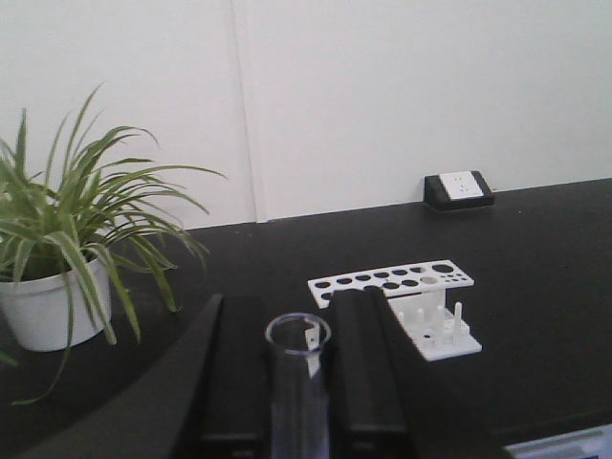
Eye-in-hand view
nearer to lens (the point at (309, 416) / the point at (383, 102))	point at (309, 416)
Euclidean the point at (215, 79)–the point at (470, 217) (cm)	67
the point at (279, 163) depth value (cm)	115
distance from the point at (427, 44) to the point at (383, 102) (cm)	17
Distance (the point at (309, 416), the point at (276, 99)) (cm)	104
camera-to-point at (427, 44) distance (cm)	113
